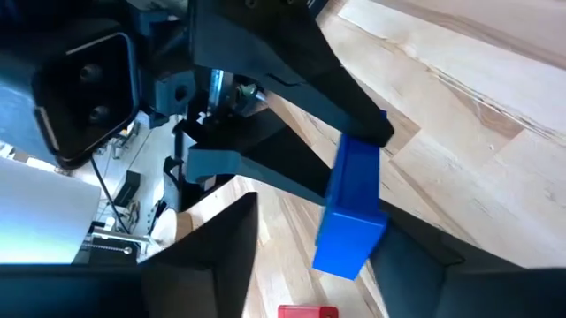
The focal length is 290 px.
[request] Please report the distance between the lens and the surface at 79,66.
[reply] 10.3cm
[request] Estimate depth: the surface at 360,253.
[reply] 8.8cm
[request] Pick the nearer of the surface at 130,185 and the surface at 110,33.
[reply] the surface at 110,33
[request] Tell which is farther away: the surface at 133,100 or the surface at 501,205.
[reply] the surface at 501,205
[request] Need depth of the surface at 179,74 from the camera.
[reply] 12.9cm
